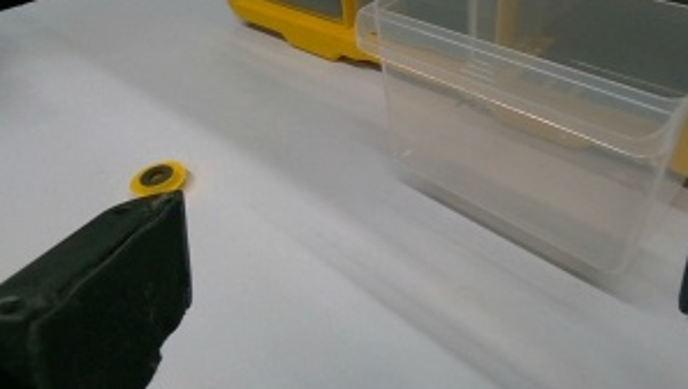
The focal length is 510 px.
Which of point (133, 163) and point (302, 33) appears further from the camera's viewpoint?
point (302, 33)

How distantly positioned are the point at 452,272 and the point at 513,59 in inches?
3.97

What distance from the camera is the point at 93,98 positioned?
1.235ft

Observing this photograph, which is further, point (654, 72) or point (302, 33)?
point (302, 33)

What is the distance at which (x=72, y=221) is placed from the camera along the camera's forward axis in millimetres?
276

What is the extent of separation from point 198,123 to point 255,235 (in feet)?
0.38

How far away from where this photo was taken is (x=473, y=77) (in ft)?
0.53

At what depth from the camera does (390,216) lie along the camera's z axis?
24.6 centimetres

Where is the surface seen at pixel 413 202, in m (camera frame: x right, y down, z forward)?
(0.035, 0.004, 0.252)

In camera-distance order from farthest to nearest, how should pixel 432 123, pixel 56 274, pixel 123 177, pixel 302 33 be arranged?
pixel 302 33
pixel 123 177
pixel 432 123
pixel 56 274

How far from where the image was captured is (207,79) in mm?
376

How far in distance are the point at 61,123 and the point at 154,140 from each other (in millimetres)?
79

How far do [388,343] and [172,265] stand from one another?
12.8 cm

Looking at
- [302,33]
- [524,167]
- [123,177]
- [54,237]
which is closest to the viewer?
[524,167]

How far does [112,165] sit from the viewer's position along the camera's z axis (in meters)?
0.31

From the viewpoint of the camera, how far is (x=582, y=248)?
186 millimetres

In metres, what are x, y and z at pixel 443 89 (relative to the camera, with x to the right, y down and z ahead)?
(0.038, -0.040, 0.186)

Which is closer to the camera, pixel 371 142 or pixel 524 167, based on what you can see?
pixel 524 167

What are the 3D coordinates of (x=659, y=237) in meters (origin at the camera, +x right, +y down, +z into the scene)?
(0.140, 0.019, 0.214)

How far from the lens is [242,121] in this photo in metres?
0.33

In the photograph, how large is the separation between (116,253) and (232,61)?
347 millimetres

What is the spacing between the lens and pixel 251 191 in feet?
0.90

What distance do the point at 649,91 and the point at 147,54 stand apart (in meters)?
0.37
